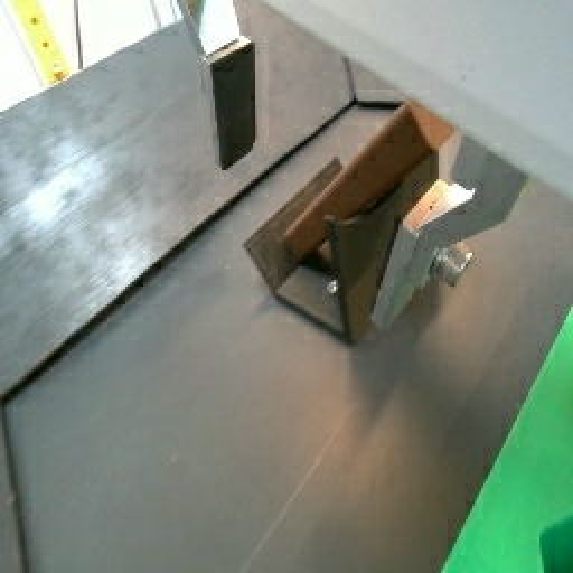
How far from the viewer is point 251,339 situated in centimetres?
27.2

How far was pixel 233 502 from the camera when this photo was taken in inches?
7.64

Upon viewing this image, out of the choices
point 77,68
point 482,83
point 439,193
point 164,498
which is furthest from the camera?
point 77,68

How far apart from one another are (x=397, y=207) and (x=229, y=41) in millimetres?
140

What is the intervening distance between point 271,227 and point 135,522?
0.188 metres

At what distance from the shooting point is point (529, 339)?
0.204 m

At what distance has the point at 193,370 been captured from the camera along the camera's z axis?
268 mm

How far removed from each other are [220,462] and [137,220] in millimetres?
242

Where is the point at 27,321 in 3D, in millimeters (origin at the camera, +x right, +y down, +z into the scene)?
(-234, 22, 323)

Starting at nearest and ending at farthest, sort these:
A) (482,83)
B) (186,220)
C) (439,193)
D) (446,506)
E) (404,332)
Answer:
(482,83) < (439,193) < (446,506) < (404,332) < (186,220)

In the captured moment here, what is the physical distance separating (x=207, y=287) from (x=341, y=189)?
0.533 feet

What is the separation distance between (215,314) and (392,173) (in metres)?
0.175

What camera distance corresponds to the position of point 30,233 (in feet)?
1.121

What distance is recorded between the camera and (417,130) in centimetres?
16.5

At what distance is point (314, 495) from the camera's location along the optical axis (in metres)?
0.184

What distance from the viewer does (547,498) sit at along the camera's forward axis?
4.33 inches

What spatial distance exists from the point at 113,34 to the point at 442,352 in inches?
20.96

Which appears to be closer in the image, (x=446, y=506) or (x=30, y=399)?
(x=446, y=506)

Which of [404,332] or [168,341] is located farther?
[168,341]

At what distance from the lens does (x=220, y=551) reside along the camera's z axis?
0.180m

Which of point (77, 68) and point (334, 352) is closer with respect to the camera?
point (334, 352)

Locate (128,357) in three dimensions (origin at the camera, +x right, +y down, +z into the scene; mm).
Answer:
(-131, 44, 302)

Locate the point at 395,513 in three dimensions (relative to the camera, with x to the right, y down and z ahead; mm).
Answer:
(55, 81, 167)
